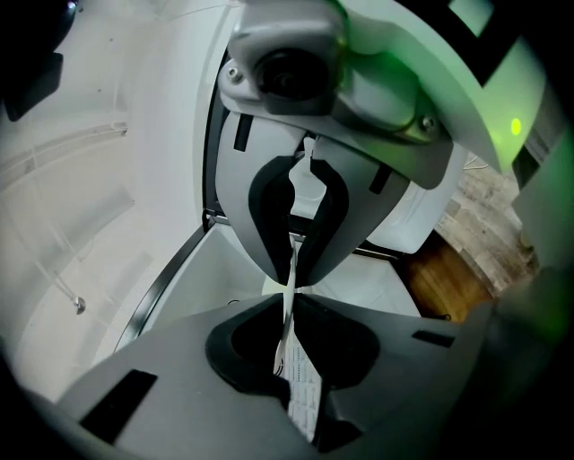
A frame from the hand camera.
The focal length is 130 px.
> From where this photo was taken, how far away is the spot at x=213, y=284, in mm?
248 millimeters.
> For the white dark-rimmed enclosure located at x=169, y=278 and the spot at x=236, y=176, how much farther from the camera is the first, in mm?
63 millimeters.
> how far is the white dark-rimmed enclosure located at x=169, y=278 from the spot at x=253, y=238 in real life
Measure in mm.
150 millimeters.
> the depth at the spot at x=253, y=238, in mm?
99 millimeters.
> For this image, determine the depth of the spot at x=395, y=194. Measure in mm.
65 millimeters.
